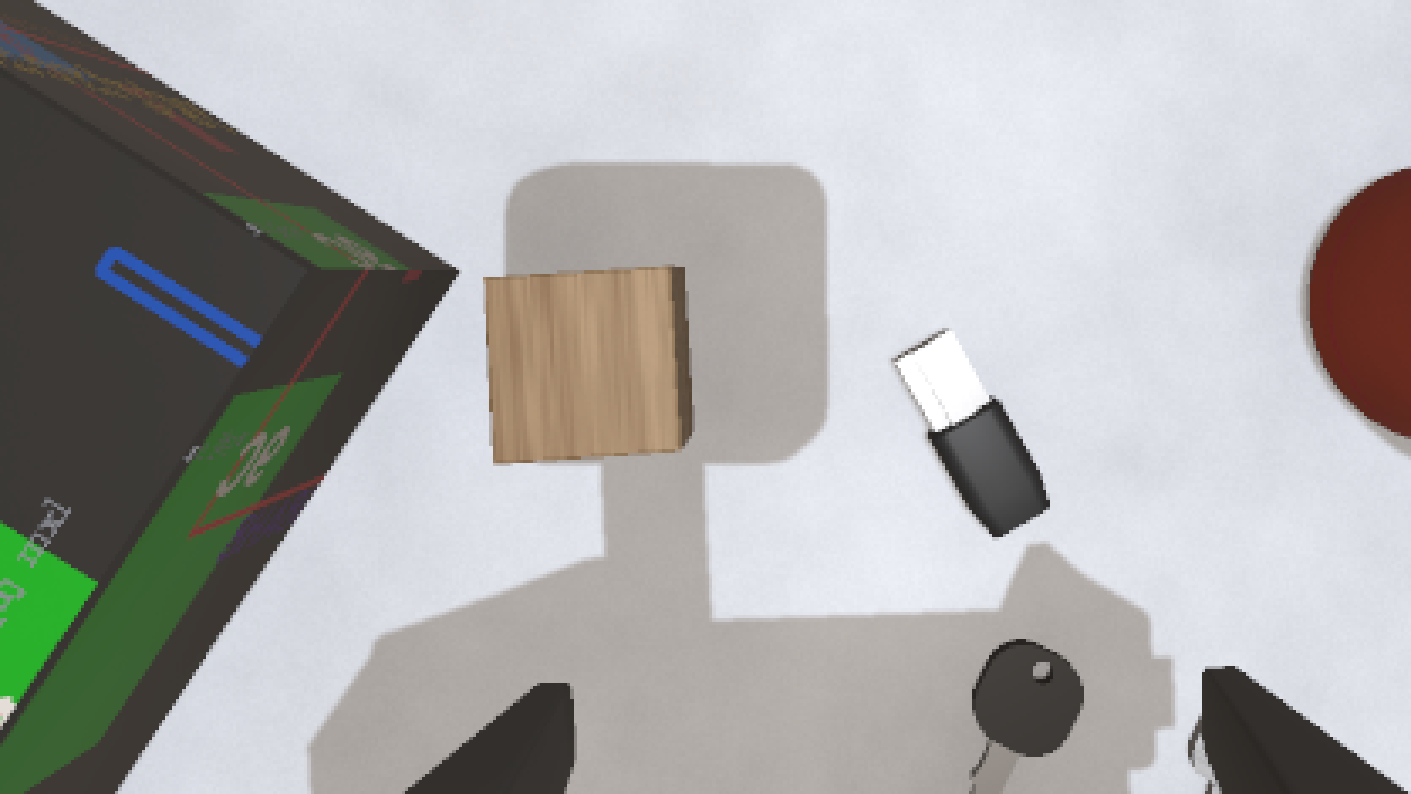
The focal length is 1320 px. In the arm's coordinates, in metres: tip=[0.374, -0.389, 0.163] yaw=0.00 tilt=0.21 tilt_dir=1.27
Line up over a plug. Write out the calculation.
Plug: at (973, 437)
Going straight down, the gripper lands at: (849, 542)
Gap right in the picture ≈ 0.022 m
Gap up in the picture ≈ 0.021 m
Picture right, in the arm's axes = (cos(yaw), sin(yaw)) = (cos(0.00), sin(0.00)) = (1.000, 0.000)
Picture up, in the arm's axes = (-sin(yaw), cos(yaw)) = (0.000, 1.000)
Move = gap right × picture right + gap up × picture up = 0.022 × (1.000, 0.000) + 0.021 × (0.000, 1.000) = (0.022, 0.021) m
Goal = tip + move = (0.374, -0.389) + (0.022, 0.021) = (0.396, -0.368) m
Length of the move = √(0.022² + 0.021²) = 0.030 m
Lined up before the move (within 0.02 m)? 0.030 ≥ 0.02, so no
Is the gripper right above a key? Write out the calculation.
Key: at (1010, 731)
Going straight down, the gripper lands at: (849, 542)
Gap right in the picture ≈ 0.029 m
Gap up in the picture ≈ -0.034 m
Picture right, in the arm's axes = (cos(yaw), sin(yaw)) = (cos(0.00), sin(0.00)) = (1.000, 0.000)
Picture up, in the arm's axes = (-sin(yaw), cos(yaw)) = (0.000, 1.000)
Move = gap right × picture right + gap up × picture up = 0.029 × (1.000, 0.000) + (-0.034) × (0.000, 1.000) = (0.029, -0.034) m
Goal = tip + move = (0.374, -0.389) + (0.029, -0.034) = (0.403, -0.423) m
Length of the move = √(0.029² + (-0.034)²) = 0.045 m
Lined up (within 0.02 m)? 0.045 ≥ 0.02, so no
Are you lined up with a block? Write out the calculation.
Block: at (589, 363)
Going straight down, the gripper lands at: (849, 542)
Gap right in the picture ≈ -0.043 m
Gap up in the picture ≈ 0.037 m
Picture right, in the arm's axes = (cos(yaw), sin(yaw)) = (cos(0.00), sin(0.00)) = (1.000, 0.000)
Picture up, in the arm's axes = (-sin(yaw), cos(yaw)) = (0.000, 1.000)
Move = gap right × picture right + gap up × picture up = -0.043 × (1.000, 0.000) + 0.037 × (0.000, 1.000) = (-0.043, 0.037) m
Goal = tip + move = (0.374, -0.389) + (-0.043, 0.037) = (0.331, -0.352) m
Length of the move = √((-0.043)² + 0.037²) = 0.057 m
Lined up (within 0.02 m)? 0.057 ≥ 0.02, so no
